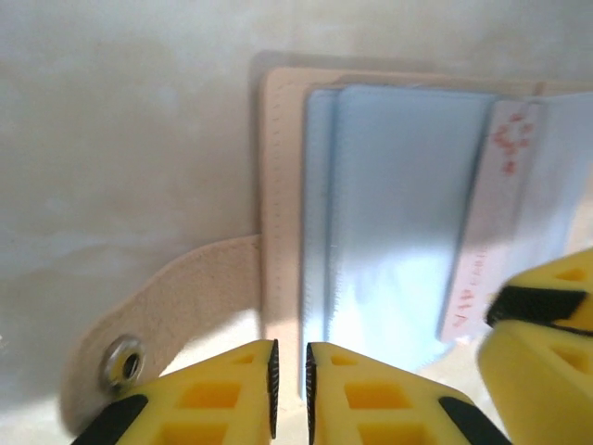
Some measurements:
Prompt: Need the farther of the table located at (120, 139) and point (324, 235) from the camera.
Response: Point (324, 235).

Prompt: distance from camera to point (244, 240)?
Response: 9.6 centimetres.

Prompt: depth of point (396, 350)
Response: 12.9 centimetres.

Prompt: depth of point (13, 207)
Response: 7.1 centimetres.

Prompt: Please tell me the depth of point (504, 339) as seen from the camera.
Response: 7.2 centimetres.

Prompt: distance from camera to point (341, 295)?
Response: 11.0 centimetres.

